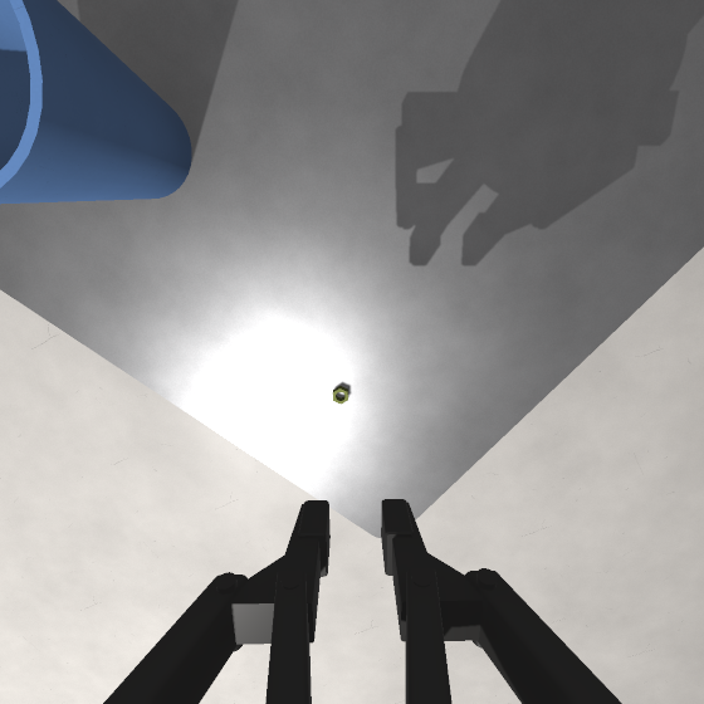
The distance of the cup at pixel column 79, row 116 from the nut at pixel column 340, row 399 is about 180 mm.
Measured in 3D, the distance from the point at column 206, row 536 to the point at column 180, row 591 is 63 mm.
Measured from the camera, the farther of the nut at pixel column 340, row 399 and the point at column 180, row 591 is the point at column 180, row 591.
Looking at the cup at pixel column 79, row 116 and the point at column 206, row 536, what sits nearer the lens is the cup at pixel column 79, row 116.
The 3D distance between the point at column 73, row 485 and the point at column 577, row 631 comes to 408 mm.
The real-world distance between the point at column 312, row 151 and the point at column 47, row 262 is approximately 170 mm.
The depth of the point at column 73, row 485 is 270 mm.
